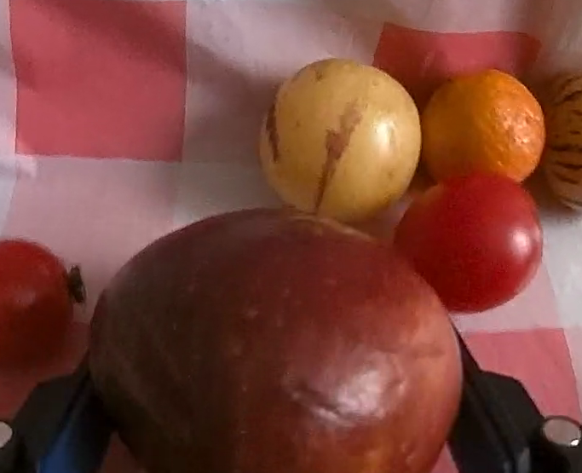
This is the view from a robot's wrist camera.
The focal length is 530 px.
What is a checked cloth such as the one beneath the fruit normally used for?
Covering a table.
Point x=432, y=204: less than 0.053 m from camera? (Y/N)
N
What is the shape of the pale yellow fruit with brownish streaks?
The pale yellow fruit is roughly round.
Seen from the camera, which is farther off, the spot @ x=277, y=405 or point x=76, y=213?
point x=76, y=213
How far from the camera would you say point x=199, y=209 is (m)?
0.157
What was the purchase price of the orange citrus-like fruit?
Cannot be determined from the photo.
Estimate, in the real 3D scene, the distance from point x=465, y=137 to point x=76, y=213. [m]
0.118
